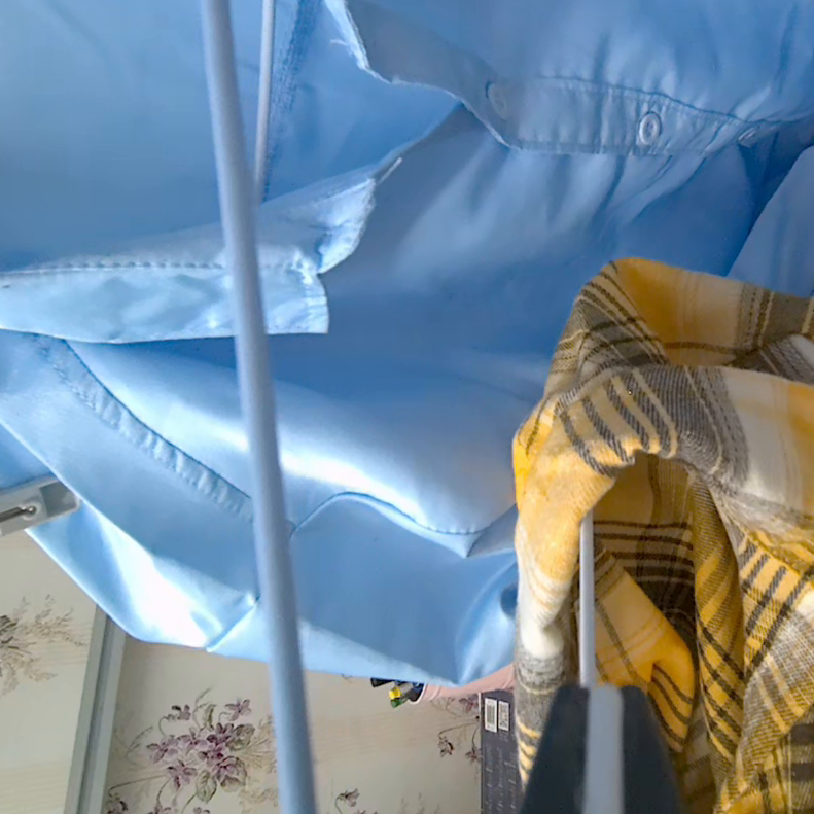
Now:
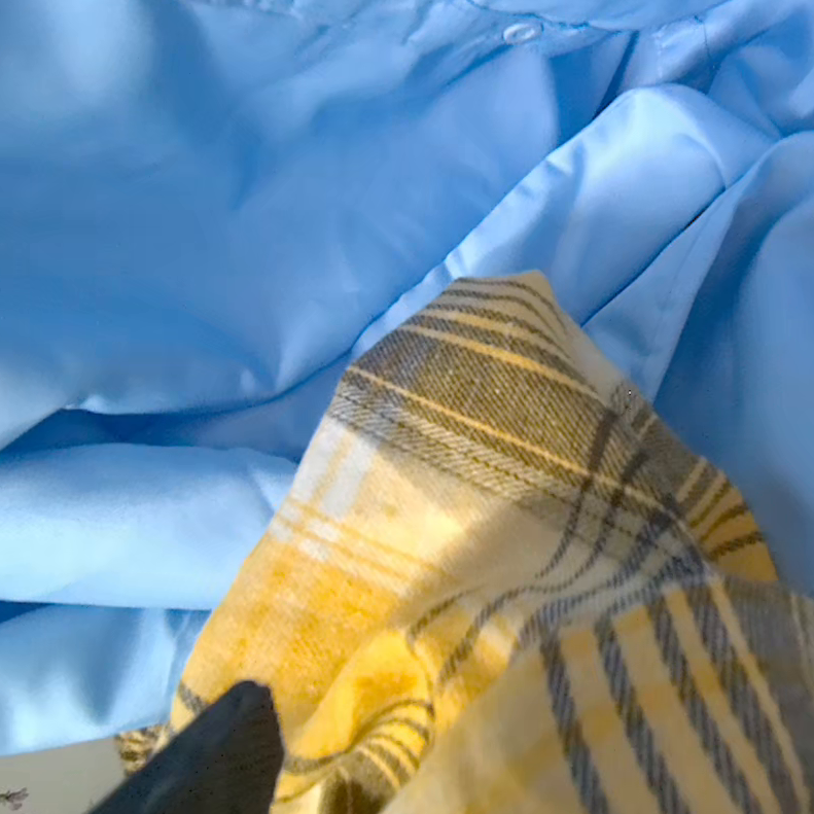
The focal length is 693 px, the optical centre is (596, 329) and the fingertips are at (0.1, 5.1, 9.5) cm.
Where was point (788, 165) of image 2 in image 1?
out of view
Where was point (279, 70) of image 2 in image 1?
[634, 183]
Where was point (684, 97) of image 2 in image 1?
out of view
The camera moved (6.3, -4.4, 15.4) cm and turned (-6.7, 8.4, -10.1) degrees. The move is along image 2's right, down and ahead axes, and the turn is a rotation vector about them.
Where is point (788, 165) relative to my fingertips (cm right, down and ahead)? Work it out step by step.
In image 1: out of view, so can't triangulate
Estimated depth ≈ 18.3 cm
Right of the camera ≈ 5.1 cm
Down from the camera ≈ -4.0 cm
Offset = (right, down, depth) - fingertips = (5.1, -4.0, 18.3) - (0.1, 5.1, 9.5) = (5.0, -9.1, 8.8) cm
Between the fingers? no
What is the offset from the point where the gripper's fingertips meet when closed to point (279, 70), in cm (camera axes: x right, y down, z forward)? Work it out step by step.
In image 1: (634, 183)
Lens distortion: small
Corrected for the turn = (634, 183) rotated by (6.7, -8.4, 10.1) degrees = (565, 96)
Disparity in x = 565 - 279 = 286 px
Pixels from centre = 565 - 596 = -31 px
Depth = (focal length · move right - pixels from centre · move ahead) / disparity = (693 · 6.3 - (-31) · 15.4) / 286 = (4365.9 - (-477.4)) / 286 = 4843.3 / 286 = 16.9 cm
Right of the camera ≈ -7.8 cm
Down from the camera ≈ -5.9 cm
Offset = (right, down, depth) - fingertips = (-7.8, -5.9, 16.9) - (0.1, 5.1, 9.5) = (-7.9, -11.0, 7.4) cm
Between the fingers? no
